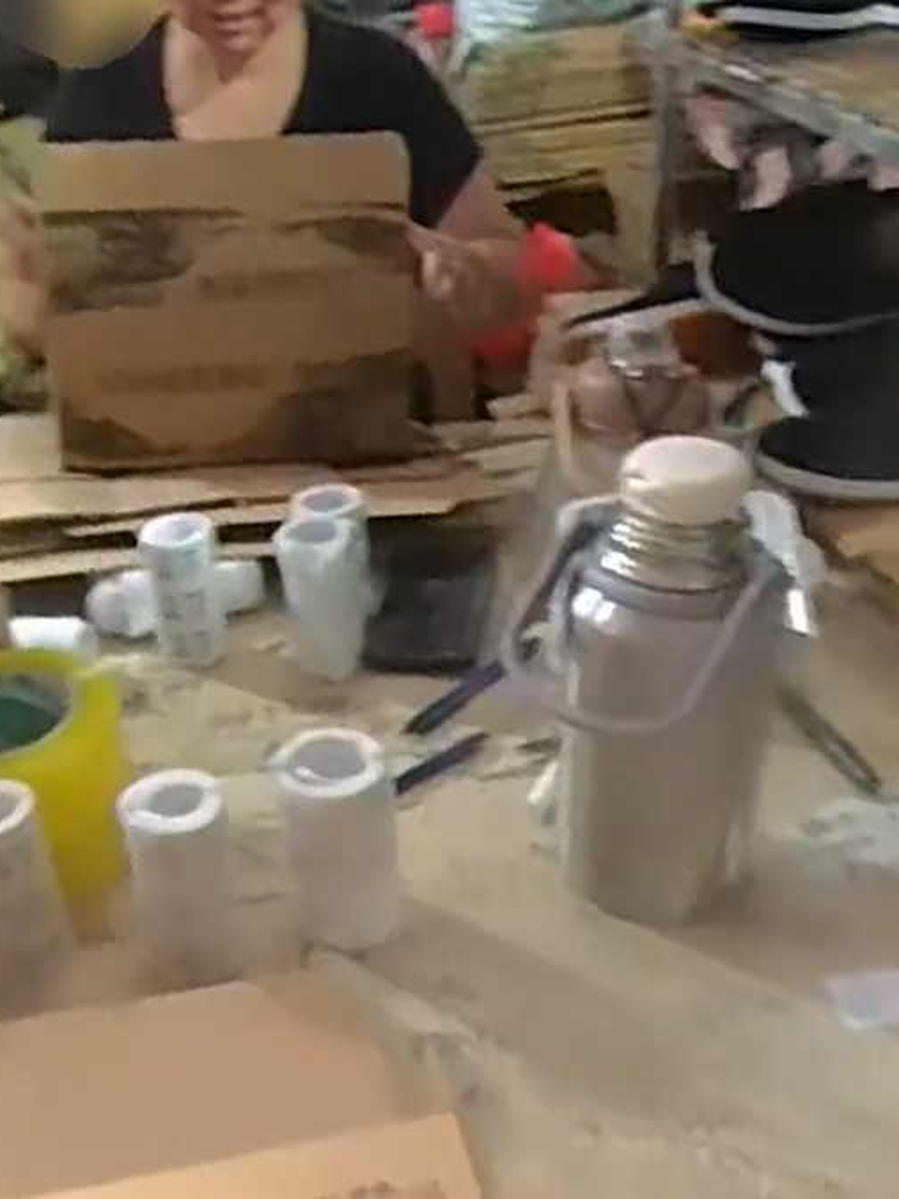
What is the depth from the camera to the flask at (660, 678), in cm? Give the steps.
Edges: (686, 434), (607, 913)
Real span across the line of sight ~ 22.4 cm
Apparent span = sqrt((686 - 607)**2 + (913 - 434)**2) = 485 px
Focal length ~ 1280 px
Distance = focal length * real span / apparent span = 1280 * 22.4 / 485 = 59.1 cm
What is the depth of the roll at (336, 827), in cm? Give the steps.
Edges: (323, 727), (363, 952)
Real span across the line of sight ~ 11.2 cm
Apparent span = sqrt((363 - 323)**2 + (952 - 727)**2) = 229 px
Distance = focal length * real span / apparent span = 1280 * 11.2 / 229 = 62.6 cm
